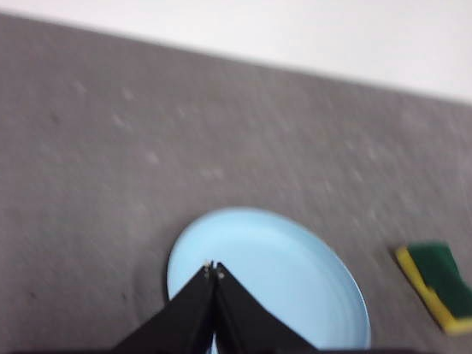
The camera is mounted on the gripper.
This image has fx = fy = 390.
If the end effector travels 10cm straight along where it's pointed, does it stop short of the plate at <287, 268>? Answer yes or no.
yes

Tell me how much farther the gripper must advance to line up with the sponge at <427, 264>. I need it in centimetres. No need to be exact.
29cm

